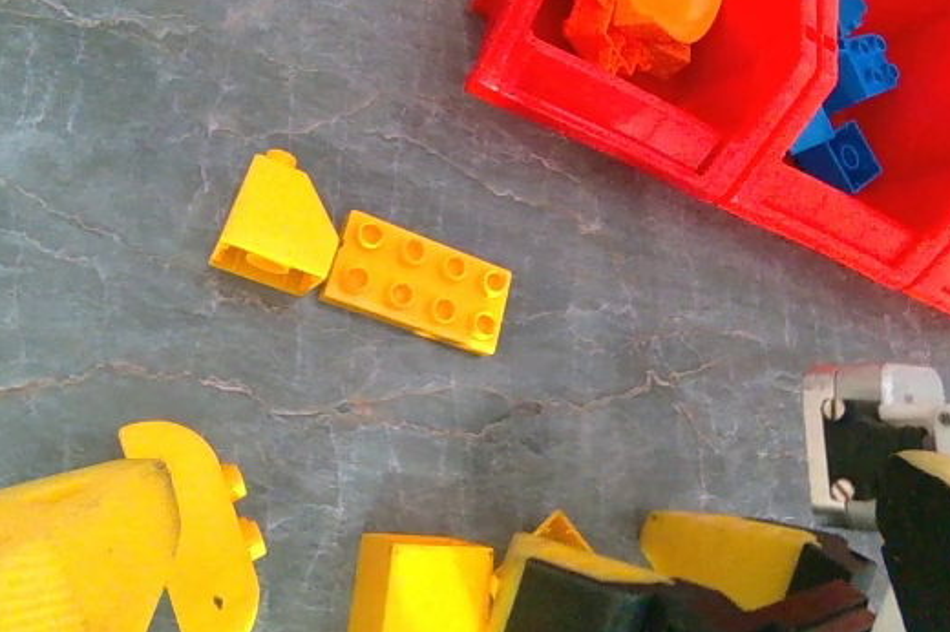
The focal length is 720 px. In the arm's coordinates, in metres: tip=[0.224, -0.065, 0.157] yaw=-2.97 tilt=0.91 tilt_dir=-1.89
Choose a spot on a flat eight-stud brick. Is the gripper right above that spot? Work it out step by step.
Flat eight-stud brick: pixel (417, 282)
Spot straight below the gripper: (274, 478)
Gap right in the picture: about 0.040 m
Gap up in the picture: about 0.064 m
Picture right, in the arm's axes = (cos(yaw), sin(yaw)) = (cos(-2.97), sin(-2.97)) = (-0.985, -0.171)
Picture up, in the arm's axes = (-sin(yaw), cos(yaw)) = (0.171, -0.985)
Move = gap right * picture right + gap up * picture up = 0.040 * (-0.985, -0.171) + 0.064 * (0.171, -0.985) = (-0.028, -0.070) m
Target = tip + move = (0.224, -0.065) + (-0.028, -0.070) = (0.196, -0.135) m
Length of the move = sqrt((-0.028)^2 + (-0.070)^2) = 0.075 m
Lined up (within 0.02 m)? 0.075 >= 0.02, so no
